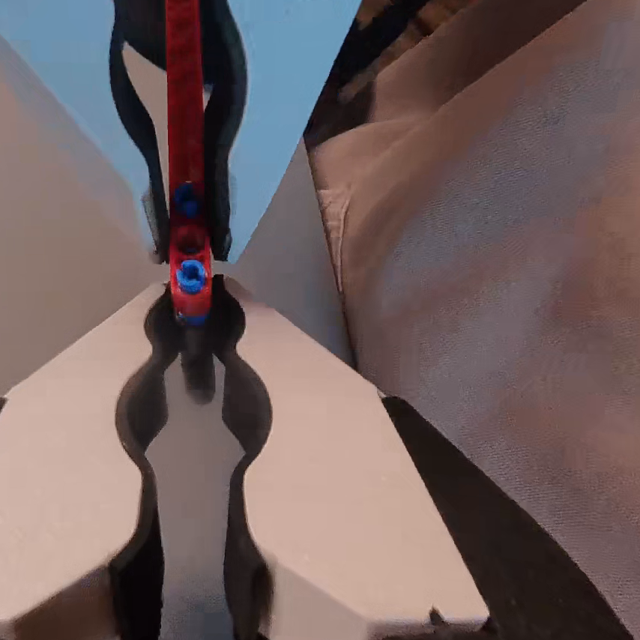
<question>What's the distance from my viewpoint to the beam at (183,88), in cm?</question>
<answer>Along the camera's viewing axis, the beam at (183,88) is 12.0 centimetres out.</answer>
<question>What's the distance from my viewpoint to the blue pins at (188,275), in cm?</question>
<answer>Along the camera's viewing axis, the blue pins at (188,275) is 11.2 centimetres out.</answer>
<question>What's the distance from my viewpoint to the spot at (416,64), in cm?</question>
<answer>Along the camera's viewing axis, the spot at (416,64) is 34.7 centimetres out.</answer>
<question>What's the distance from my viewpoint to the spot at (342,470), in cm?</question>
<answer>Along the camera's viewing axis, the spot at (342,470) is 8.5 centimetres out.</answer>
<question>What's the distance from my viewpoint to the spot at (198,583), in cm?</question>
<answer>Along the camera's viewing axis, the spot at (198,583) is 17.5 centimetres out.</answer>
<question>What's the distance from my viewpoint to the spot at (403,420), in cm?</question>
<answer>Along the camera's viewing axis, the spot at (403,420) is 9.6 centimetres out.</answer>
